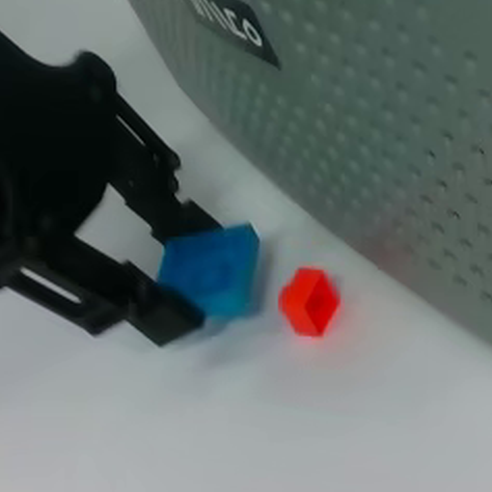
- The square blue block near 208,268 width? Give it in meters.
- 0.033 m
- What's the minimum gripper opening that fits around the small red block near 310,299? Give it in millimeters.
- 18 mm
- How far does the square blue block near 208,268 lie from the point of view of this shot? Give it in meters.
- 0.408 m
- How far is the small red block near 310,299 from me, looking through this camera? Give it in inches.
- 15.2 in
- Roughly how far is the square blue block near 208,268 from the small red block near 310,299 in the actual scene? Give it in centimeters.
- 3.9 cm
